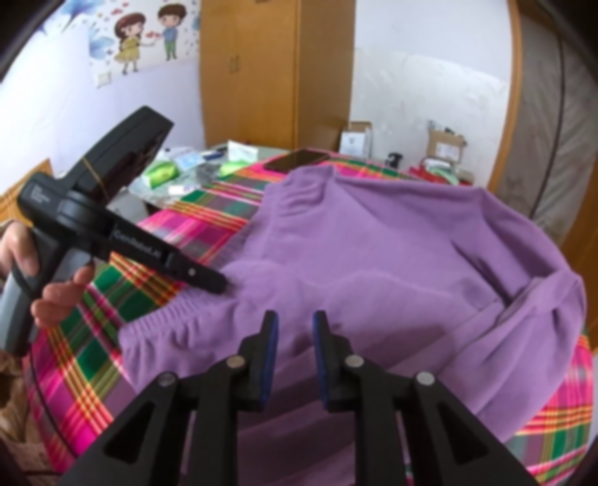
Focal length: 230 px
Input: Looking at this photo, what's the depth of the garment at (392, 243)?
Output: The depth is 24.9 cm.
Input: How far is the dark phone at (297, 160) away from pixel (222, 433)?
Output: They're about 49.2 cm apart.
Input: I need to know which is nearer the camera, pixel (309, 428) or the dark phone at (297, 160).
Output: Pixel (309, 428), by the look of it.
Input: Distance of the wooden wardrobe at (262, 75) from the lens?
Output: 86.2 cm, roughly.
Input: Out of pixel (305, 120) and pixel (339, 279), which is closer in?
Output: pixel (339, 279)
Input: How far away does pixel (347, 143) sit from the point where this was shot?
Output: Roughly 126.9 cm from the viewpoint.
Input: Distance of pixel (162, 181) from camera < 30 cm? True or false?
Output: False.
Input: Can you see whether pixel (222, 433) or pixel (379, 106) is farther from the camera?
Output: It would be pixel (379, 106).
